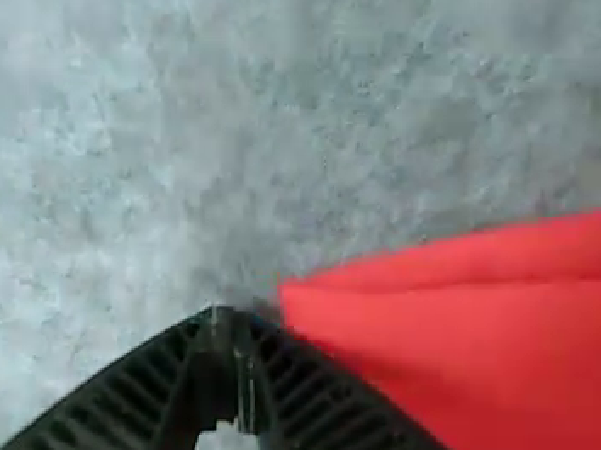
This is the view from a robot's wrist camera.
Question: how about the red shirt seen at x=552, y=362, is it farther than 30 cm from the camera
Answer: No.

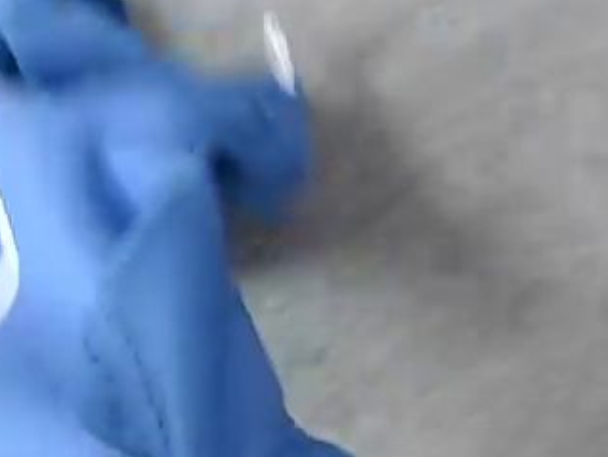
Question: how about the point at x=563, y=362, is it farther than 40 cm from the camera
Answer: No.

